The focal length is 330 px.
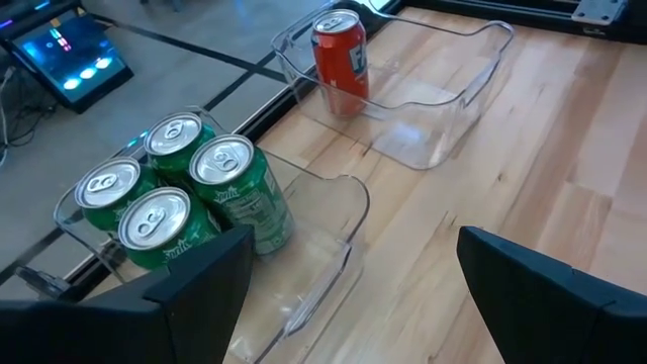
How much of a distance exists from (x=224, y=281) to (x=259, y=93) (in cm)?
205.9

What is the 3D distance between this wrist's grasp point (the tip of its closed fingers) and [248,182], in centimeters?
17.2

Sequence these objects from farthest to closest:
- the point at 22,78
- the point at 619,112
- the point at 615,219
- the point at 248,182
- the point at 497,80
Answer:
1. the point at 22,78
2. the point at 497,80
3. the point at 619,112
4. the point at 615,219
5. the point at 248,182

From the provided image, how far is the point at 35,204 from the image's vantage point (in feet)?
5.716

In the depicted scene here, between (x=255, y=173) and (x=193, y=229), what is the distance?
64mm

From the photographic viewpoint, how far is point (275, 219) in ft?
1.015

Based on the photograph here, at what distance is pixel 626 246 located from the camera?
30.0 cm

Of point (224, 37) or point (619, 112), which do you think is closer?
point (619, 112)

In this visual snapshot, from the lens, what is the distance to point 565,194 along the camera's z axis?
34.1 centimetres

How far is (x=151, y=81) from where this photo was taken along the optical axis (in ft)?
7.629

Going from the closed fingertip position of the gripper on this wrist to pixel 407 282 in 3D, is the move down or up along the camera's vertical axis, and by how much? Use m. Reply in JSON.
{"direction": "down", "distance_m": 0.074}

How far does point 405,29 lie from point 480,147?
0.301 m

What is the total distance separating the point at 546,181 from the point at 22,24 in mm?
2705

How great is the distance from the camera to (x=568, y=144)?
38.0cm

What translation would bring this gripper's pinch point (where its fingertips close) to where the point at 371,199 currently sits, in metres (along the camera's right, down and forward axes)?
(0.041, -0.002, 0.266)

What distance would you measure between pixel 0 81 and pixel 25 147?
43.3cm

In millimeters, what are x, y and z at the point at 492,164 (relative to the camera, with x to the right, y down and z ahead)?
(193, -24, 379)

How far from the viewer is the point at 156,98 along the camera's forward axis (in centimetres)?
218.5

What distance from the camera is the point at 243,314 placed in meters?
0.317

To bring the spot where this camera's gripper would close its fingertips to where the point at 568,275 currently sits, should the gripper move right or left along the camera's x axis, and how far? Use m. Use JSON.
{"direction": "right", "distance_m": 0.043}

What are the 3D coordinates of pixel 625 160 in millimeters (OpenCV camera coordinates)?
(327, -27, 355)

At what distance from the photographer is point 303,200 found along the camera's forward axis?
0.390m

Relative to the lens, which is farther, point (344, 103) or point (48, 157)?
point (48, 157)

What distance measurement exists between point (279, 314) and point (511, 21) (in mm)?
583

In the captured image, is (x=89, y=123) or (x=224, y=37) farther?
(x=224, y=37)

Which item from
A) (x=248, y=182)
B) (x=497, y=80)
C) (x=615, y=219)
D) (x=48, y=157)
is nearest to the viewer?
(x=248, y=182)

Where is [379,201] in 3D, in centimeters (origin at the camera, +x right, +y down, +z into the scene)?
(6.0, 1.9, 37.2)
